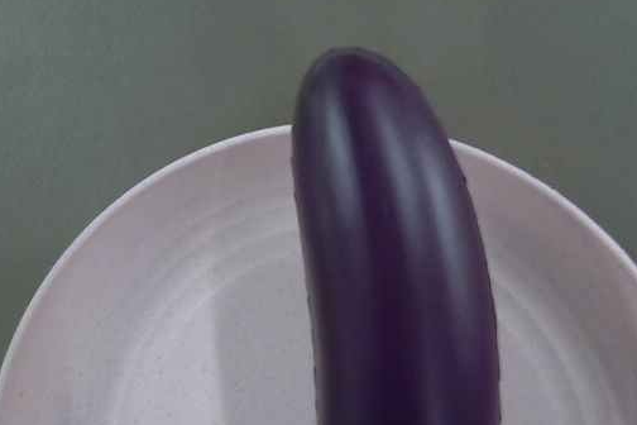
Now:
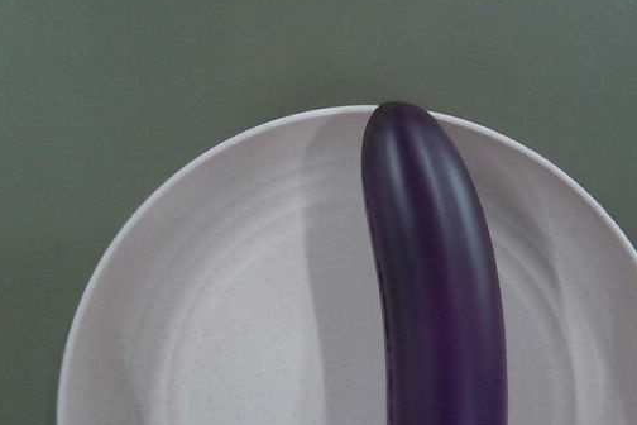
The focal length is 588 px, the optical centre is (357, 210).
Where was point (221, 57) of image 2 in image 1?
[194, 65]
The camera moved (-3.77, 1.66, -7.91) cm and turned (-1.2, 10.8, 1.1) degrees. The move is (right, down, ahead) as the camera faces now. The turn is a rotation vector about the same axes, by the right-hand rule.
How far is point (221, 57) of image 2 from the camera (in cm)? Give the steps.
Same point in image 1: (194, 65)
Lens distortion: small
Without the rotation = (194, 65) rotated by (1.2, -10.8, -1.1) degrees = (62, 45)
Shift in x = 62 - 221 = -159 px
Pixels from centre = 62 - 357 = -295 px
Depth = (focal length × move right - pixels from centre × move ahead) / shift = (588 × (-3.77) - (-295) × (-7.91)) / (-159) = (-2216.76 - 2333.45) / (-159) = -4550.21 / (-159) = 28.6 cm
